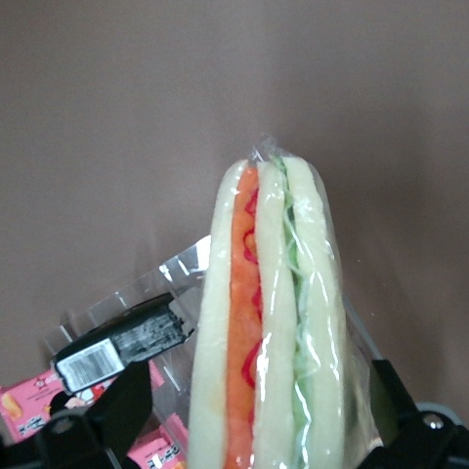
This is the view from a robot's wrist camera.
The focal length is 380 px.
end effector tip to the sandwich located at x=270, y=331 distance (cm) = 2.8
